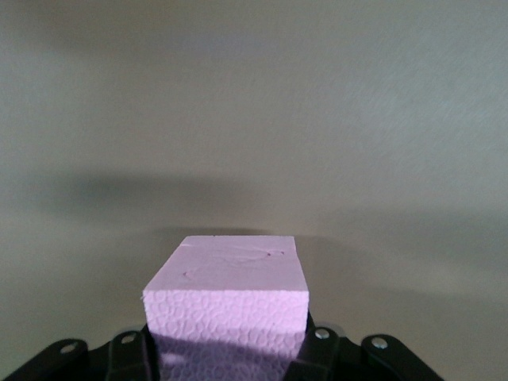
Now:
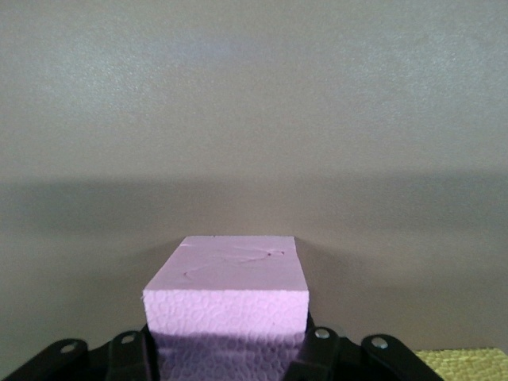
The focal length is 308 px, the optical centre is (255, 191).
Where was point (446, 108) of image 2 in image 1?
[399, 207]
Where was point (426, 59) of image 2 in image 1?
[387, 169]
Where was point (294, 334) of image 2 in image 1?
moved
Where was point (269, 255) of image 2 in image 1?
moved
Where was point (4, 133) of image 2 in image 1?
[63, 179]
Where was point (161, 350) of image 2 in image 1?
on the gripper
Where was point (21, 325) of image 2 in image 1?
[51, 324]
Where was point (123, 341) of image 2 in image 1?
on the gripper
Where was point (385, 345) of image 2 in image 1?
on the gripper
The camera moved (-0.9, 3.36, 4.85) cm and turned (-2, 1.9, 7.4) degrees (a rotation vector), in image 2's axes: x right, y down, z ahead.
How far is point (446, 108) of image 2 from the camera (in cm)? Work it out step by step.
In image 1: (399, 207)
Lens distortion: small
Without the rotation = (399, 207) rotated by (2, -1.9, -7.4) degrees = (387, 178)
Parallax in y = 178 - 108 = 70 px
Pixels from centre = 178 - 191 = -13 px
Depth = (focal length × move down - pixels from centre × move ahead) / parallax = (308 × 3.36 - (-13) × 4.85) / 70 = (1034.88 - (-63.05)) / 70 = 1097.93 / 70 = 15.7 cm
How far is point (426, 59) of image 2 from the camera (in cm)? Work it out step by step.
In image 1: (387, 169)
Lens distortion: small
Without the rotation = (387, 169) rotated by (2, -1.9, -7.4) degrees = (371, 143)
Parallax in y = 143 - 59 = 84 px
Pixels from centre = 143 - 191 = -48 px
Depth = (focal length × move down - pixels from centre × move ahead) / parallax = (308 × 3.36 - (-48) × 4.85) / 84 = (1034.88 - (-232.8)) / 84 = 1267.68 / 84 = 15.1 cm
